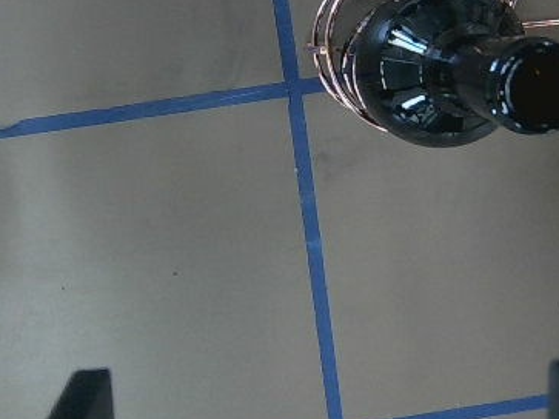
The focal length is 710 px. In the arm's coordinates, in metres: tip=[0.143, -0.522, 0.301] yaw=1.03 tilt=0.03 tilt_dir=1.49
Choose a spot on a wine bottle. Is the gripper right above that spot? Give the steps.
Wine bottle: at (442, 63)
Going straight down, the gripper lands at: (280, 171)
Error right in the image ≈ 0.053 m
Error up in the image ≈ 0.069 m
Image right, in the arm's axes = (cos(yaw), sin(yaw)) = (cos(1.03), sin(1.03)) = (0.515, 0.857)
Image up, in the arm's axes = (-sin(yaw), cos(yaw)) = (-0.857, 0.515)
Move = error right * image right + error up * image up = 0.053 * (0.515, 0.857) + 0.069 * (-0.857, 0.515) = (-0.032, 0.081) m
New position = tip + move = (0.143, -0.522) + (-0.032, 0.081) = (0.111, -0.441) m
Distance to move = sqrt((-0.032)^2 + 0.081^2) = 0.087 m
Lined up (within 0.02 m)? 0.087 >= 0.02, so no
